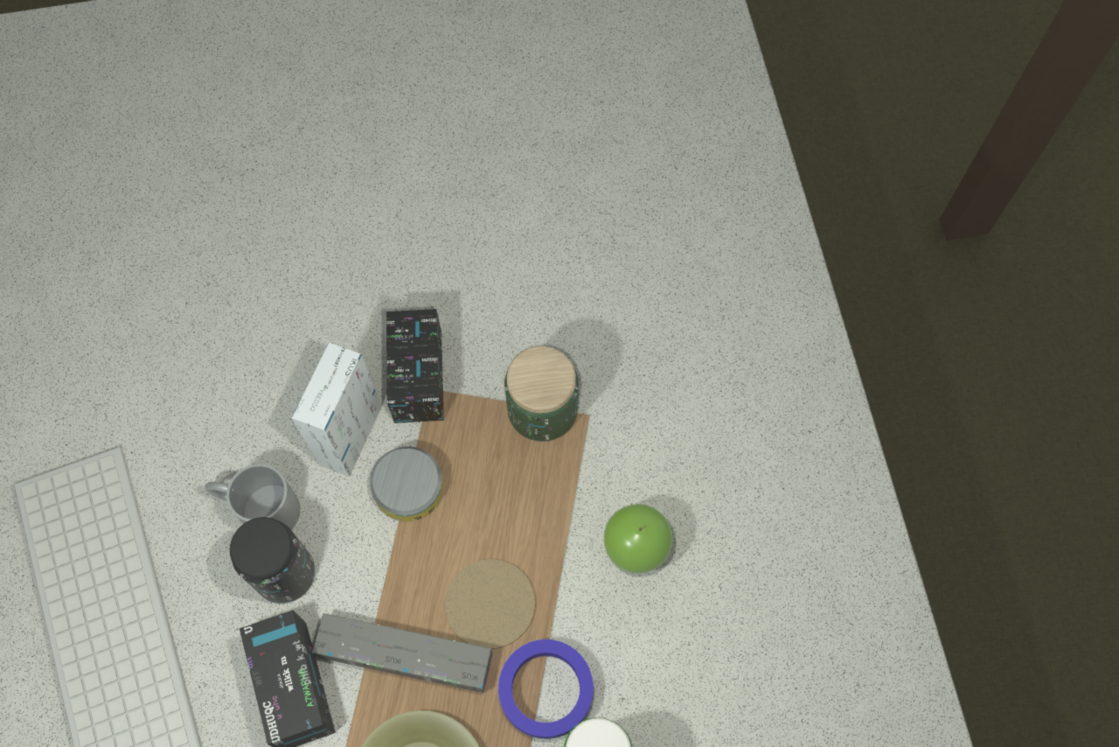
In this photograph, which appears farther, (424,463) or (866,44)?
(866,44)

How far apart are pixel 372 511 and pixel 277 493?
0.384ft

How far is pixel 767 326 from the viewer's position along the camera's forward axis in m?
1.539

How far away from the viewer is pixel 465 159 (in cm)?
163.6

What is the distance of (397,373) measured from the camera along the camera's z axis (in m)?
1.437

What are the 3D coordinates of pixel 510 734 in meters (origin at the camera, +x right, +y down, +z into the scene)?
(-0.054, 0.402, 1.345)

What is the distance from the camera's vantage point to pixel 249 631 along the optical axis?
4.318 feet

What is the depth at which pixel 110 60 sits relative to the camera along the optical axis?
1700mm

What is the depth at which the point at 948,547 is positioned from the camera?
222.6 centimetres

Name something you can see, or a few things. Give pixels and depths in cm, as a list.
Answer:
- keyboard (104,607): 138.6 cm

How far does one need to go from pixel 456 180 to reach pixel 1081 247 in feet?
4.822

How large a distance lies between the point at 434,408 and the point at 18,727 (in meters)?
0.585

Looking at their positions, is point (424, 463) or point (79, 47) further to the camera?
point (79, 47)

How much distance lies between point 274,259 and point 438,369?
30.0 cm

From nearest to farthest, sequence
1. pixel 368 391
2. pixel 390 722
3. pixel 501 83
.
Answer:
1. pixel 390 722
2. pixel 368 391
3. pixel 501 83

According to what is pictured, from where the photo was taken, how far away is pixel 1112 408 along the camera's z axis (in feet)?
7.646

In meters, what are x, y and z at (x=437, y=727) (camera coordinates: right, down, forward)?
(-0.135, 0.391, 1.336)

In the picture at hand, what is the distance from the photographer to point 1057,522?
7.360ft
